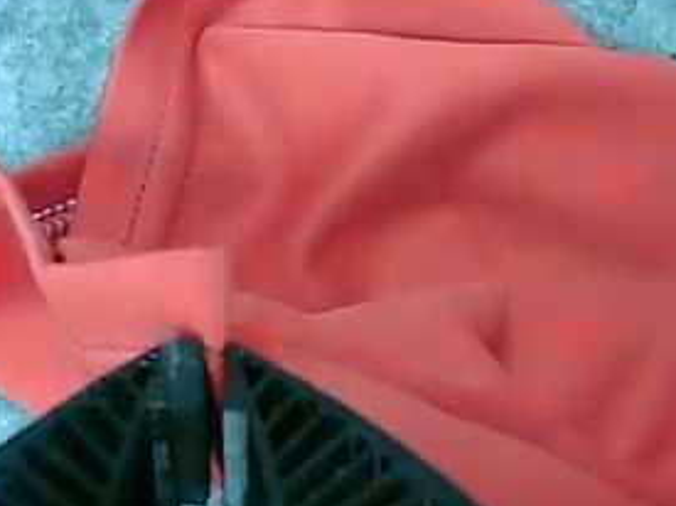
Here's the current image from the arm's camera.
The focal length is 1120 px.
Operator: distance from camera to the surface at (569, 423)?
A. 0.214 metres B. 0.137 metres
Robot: A
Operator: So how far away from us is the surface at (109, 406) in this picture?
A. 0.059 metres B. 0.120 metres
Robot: B
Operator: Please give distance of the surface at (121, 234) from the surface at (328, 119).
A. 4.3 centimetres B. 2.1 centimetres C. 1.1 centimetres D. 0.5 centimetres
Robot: A
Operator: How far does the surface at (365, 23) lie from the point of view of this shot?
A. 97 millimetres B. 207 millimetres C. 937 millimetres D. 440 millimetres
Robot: B
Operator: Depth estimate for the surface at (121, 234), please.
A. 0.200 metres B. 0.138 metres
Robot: A
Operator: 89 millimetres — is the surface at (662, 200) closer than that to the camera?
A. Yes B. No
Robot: B
